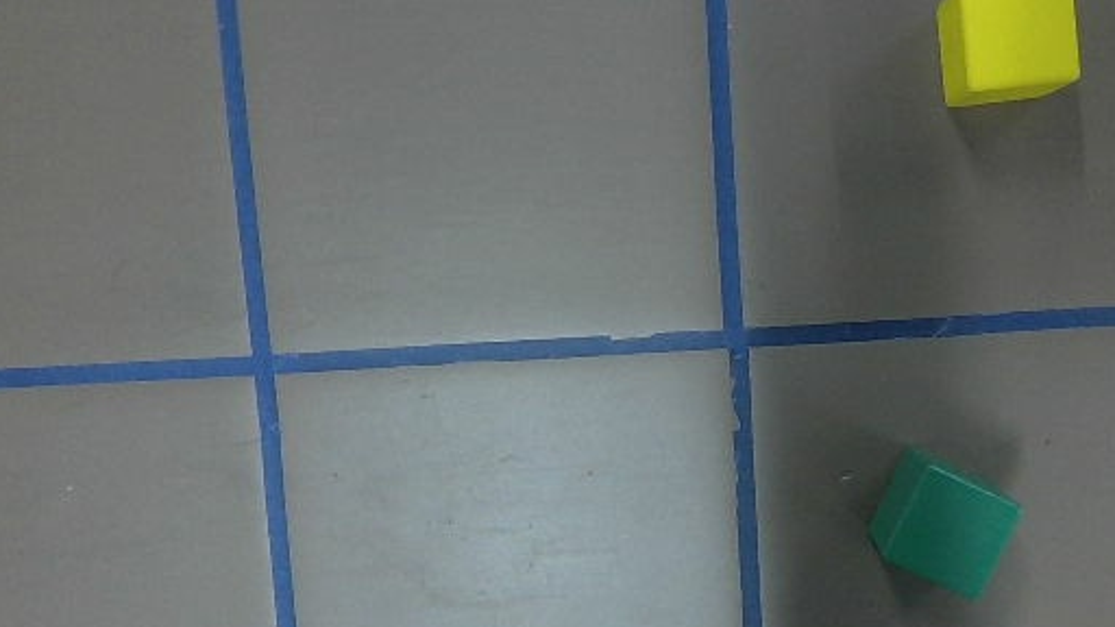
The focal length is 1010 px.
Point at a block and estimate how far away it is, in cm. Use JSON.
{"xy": [1007, 25], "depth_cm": 44.0}
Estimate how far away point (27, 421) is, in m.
0.52
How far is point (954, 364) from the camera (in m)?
0.51
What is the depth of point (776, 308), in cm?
50.5
